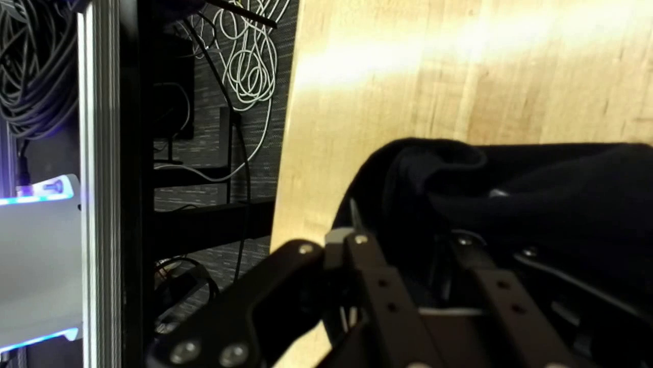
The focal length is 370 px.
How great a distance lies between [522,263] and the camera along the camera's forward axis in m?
0.120

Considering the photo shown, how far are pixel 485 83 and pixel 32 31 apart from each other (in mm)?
418

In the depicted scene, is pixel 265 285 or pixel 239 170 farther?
pixel 239 170

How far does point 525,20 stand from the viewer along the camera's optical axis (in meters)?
0.138

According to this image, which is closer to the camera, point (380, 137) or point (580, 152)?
point (580, 152)

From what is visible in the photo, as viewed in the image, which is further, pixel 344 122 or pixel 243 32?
pixel 243 32

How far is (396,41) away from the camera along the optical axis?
16.7 cm

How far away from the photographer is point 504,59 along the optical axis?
0.469 ft

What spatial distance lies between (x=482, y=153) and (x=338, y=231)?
2.48 inches

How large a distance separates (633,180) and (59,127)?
466mm

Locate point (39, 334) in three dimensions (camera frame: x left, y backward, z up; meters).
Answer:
(0.270, -0.352, -0.140)

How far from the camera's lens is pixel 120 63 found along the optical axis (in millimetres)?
360

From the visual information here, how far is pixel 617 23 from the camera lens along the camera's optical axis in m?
0.123

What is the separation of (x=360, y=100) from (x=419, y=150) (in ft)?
0.137

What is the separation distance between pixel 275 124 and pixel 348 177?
1.329m

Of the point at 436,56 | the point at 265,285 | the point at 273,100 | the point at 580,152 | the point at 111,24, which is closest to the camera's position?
the point at 265,285

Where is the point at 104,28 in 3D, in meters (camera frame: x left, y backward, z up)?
(0.204, -0.343, 0.143)

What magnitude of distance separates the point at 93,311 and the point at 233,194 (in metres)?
1.317

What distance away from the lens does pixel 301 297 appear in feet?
0.385

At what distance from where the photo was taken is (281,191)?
0.213 m

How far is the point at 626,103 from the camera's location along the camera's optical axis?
0.123 m

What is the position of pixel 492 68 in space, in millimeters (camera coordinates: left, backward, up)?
(-64, -145, 45)

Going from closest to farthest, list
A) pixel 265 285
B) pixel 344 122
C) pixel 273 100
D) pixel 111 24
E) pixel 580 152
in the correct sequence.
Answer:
pixel 265 285, pixel 580 152, pixel 344 122, pixel 111 24, pixel 273 100
